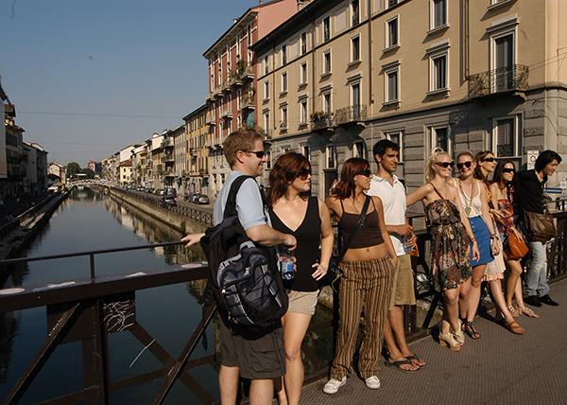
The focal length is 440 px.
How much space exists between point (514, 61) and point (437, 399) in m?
16.9

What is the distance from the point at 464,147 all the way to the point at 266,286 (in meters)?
18.6

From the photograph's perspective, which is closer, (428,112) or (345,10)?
(428,112)

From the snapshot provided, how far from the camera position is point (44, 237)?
4069 centimetres

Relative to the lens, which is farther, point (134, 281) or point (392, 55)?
point (392, 55)

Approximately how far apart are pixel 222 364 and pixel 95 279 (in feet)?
2.74

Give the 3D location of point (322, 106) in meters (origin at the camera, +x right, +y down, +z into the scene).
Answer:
(2.64, -6.46, 29.45)

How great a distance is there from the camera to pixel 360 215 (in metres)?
3.13

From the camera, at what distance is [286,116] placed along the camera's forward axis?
3438cm

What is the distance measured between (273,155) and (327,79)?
974 cm

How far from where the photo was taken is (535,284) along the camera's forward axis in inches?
203

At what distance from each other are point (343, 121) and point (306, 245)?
81.1 feet

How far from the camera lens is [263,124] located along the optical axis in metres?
38.5

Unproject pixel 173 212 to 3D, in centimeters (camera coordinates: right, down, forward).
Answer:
(-1063, 96, 4222)

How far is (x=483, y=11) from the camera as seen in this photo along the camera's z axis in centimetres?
1753

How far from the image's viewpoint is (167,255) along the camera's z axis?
31.2m

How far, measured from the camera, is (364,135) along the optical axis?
25.5 meters

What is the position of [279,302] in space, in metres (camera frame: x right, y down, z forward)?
(-0.02, 0.49, 2.17)

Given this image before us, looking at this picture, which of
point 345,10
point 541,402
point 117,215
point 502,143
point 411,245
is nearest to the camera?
point 541,402

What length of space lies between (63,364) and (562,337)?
46.4ft

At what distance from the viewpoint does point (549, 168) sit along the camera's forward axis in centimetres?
493

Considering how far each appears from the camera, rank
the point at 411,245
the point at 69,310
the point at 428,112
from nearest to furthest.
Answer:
the point at 69,310 < the point at 411,245 < the point at 428,112

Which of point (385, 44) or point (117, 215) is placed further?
point (117, 215)
